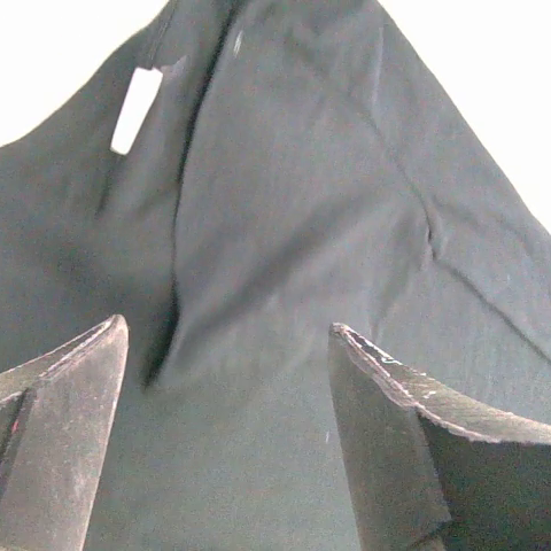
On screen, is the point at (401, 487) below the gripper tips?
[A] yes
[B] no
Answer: A
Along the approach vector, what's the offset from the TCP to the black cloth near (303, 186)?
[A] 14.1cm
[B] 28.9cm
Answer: A
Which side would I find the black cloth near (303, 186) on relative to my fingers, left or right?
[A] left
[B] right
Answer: B
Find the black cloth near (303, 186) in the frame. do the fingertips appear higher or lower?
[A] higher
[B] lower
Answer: B
